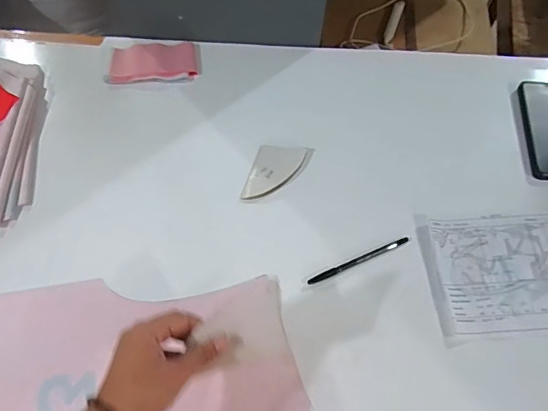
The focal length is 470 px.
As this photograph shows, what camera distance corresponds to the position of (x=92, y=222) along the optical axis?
63.7 centimetres

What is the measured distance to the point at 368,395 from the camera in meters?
0.541

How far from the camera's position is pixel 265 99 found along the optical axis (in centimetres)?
73.8

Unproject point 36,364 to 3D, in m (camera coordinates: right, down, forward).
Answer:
(-0.291, 0.195, 0.559)

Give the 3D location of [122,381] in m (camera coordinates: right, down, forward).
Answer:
(-0.132, 0.154, 0.402)

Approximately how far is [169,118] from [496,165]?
49.1 cm

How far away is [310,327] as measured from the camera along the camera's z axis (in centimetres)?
57.7

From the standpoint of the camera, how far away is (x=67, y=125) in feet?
2.225

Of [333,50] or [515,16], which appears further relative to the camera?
[515,16]

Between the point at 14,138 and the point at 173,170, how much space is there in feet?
0.755

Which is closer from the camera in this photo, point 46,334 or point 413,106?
point 46,334

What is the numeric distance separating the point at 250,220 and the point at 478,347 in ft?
1.130

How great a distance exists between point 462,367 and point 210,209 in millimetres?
391

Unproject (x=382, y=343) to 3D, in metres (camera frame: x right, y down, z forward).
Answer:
(0.129, 0.165, 0.566)

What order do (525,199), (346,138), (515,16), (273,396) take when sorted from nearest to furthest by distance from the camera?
1. (273,396)
2. (525,199)
3. (346,138)
4. (515,16)

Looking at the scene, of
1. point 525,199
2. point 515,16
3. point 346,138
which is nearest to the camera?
point 525,199

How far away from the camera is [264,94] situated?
73.9 centimetres

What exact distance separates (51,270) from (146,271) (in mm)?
123

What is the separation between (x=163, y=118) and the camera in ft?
2.321

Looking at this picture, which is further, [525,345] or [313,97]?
[313,97]

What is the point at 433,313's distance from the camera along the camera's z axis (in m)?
0.581

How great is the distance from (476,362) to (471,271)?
0.112 m

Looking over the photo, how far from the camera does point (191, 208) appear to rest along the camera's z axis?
2.252 feet
